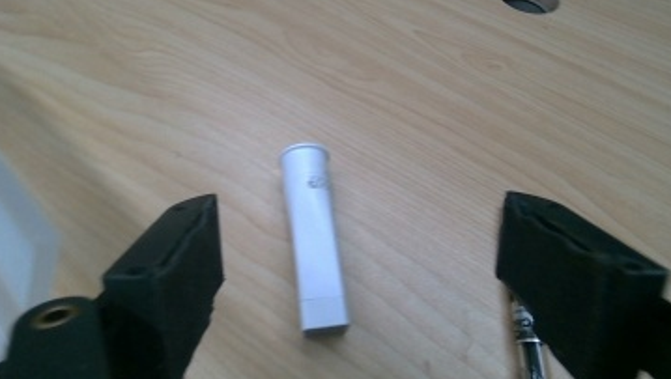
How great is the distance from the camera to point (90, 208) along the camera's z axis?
0.666 ft

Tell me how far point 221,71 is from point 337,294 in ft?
0.553

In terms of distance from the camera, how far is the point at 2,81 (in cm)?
24.6

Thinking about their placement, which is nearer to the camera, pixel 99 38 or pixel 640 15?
pixel 99 38

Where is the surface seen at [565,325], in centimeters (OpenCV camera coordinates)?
(4.2, 2.5, 7.6)

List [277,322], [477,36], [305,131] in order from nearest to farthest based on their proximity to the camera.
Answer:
[277,322], [305,131], [477,36]

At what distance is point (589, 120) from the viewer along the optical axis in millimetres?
257

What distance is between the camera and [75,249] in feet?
0.626

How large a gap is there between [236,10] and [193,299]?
0.885ft

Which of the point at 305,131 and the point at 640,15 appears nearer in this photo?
the point at 305,131

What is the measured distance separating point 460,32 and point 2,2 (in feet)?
1.090

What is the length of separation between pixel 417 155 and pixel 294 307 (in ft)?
0.360

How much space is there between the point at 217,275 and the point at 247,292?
99 mm

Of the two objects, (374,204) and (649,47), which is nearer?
(374,204)

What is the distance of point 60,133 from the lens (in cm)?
22.7

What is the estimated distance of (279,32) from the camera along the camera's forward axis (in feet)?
0.932

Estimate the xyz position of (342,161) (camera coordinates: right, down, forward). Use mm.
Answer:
(4, -16, 228)

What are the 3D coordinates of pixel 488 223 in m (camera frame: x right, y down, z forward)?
(0.080, 0.017, 0.213)

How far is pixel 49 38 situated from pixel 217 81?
4.91 inches

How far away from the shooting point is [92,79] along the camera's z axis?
0.251 meters

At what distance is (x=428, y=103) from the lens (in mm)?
256

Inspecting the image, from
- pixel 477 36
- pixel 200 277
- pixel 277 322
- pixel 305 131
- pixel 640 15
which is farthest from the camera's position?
pixel 640 15

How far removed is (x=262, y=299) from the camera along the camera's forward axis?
18.4cm
